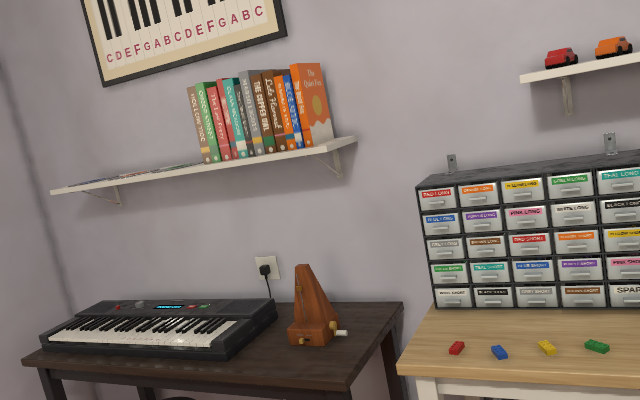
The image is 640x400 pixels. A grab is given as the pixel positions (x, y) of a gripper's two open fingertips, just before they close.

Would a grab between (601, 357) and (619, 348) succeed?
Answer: No

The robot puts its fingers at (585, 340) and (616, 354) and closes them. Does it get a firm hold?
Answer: Yes

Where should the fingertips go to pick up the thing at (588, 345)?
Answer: [[581, 345], [610, 353]]

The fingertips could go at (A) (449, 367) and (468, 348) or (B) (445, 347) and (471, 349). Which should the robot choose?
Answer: B

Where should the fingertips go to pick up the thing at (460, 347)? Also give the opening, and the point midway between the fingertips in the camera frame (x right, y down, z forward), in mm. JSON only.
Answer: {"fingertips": [[440, 350], [472, 350]], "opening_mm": 67, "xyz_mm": [293, 324, 1132]}

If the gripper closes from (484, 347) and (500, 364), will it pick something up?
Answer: No

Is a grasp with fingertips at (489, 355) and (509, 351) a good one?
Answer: Yes

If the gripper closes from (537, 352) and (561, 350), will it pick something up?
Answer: Yes

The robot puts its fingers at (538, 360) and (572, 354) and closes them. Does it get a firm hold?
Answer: No

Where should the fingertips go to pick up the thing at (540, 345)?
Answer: [[537, 351], [557, 347]]

